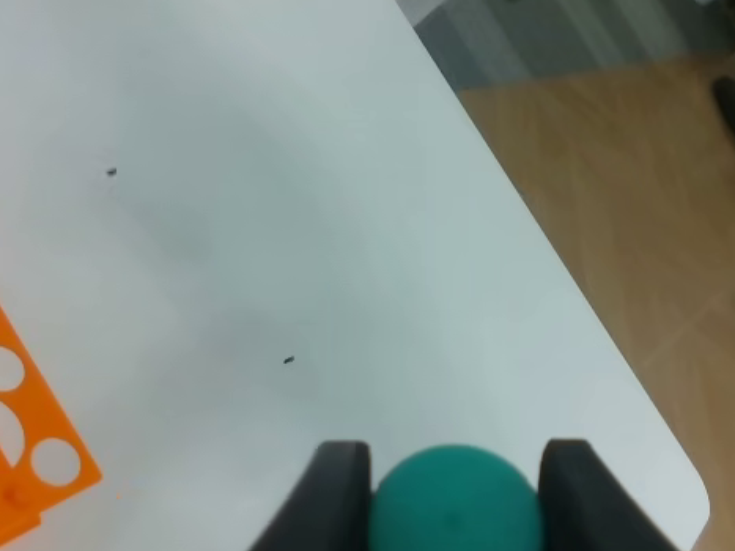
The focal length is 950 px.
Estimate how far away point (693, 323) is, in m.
2.611
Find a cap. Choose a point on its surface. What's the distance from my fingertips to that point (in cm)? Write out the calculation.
Where the fingertips would meet: at (453, 510), depth ≈ 12.4 cm
Cap: at (454, 532), depth ≈ 10.7 cm
Forward = object depth - fingertip depth = 10.7 - 12.4 = -1.7 cm
Right of the fingertips ≈ 0.0 cm
Down from the fingertips ≈ -0.2 cm
Distance = sqrt(forward^2 + right^2 + down^2) = sqrt((-1.7)^2 + 0.0^2 + (-0.2)^2) = 1.7 cm
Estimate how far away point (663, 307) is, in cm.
253.0
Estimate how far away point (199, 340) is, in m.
0.413
